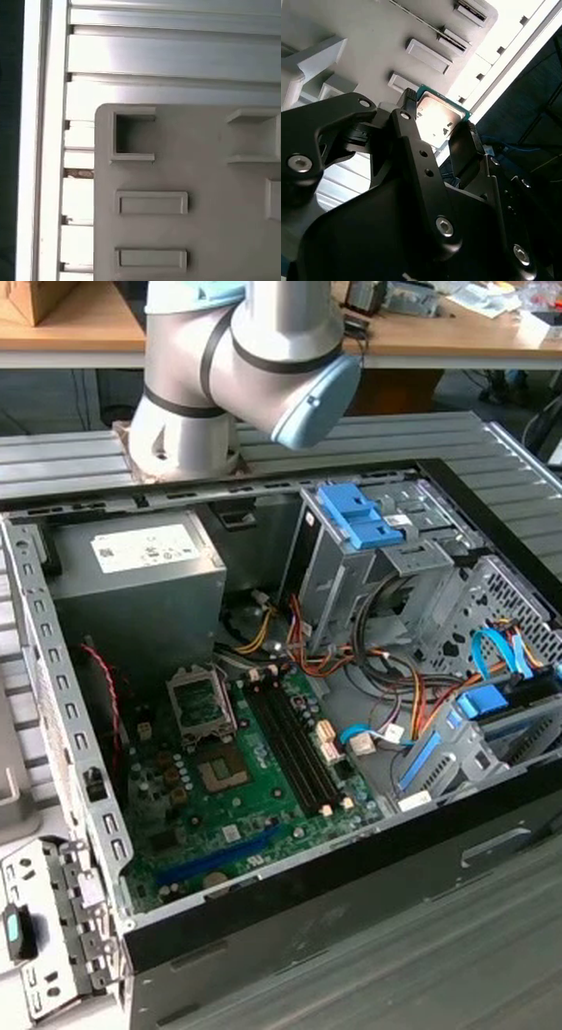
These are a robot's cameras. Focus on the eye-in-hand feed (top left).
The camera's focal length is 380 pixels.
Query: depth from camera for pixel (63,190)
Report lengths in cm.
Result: 31.7cm
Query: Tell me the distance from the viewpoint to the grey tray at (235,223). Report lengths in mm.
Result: 309mm
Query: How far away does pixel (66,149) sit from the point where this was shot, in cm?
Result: 32.1cm
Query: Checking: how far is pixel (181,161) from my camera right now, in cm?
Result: 31.2cm
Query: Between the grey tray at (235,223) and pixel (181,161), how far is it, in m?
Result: 0.068m
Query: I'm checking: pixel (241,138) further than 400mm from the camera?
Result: no
